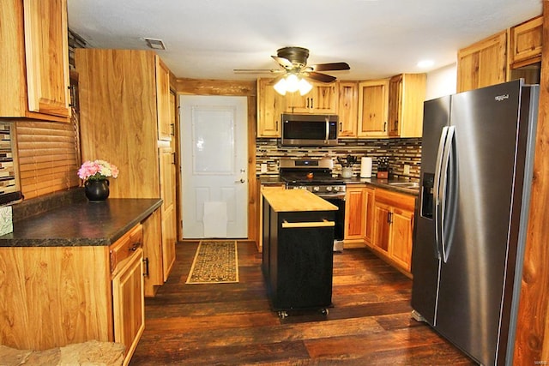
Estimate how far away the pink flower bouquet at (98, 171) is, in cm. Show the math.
Edges: (77, 174), (118, 170)
Actual size: about 32.2 cm
Size in the image = sqrt((118 - 77)^2 + (174 - 170)^2) = 41 px
Focal length: about 320 px
Depth = focal length * actual size / size in the image = 320 * 32.2 / 41 = 251.3 cm
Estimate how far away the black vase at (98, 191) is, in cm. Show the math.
Edges: (84, 190), (109, 190)
Actual size: about 19.9 cm
Size in the image = 109 - 84 = 25 px
Depth = focal length * actual size / size in the image = 320 * 19.9 / 25 = 254.7 cm
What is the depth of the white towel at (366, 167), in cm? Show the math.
Edges: (367, 156), (365, 178)
Actual size: about 30.6 cm
Size in the image = sqrt((367 - 365)^2 + (178 - 156)^2) = 22 px
Depth = focal length * actual size / size in the image = 320 * 30.6 / 22 = 445.1 cm
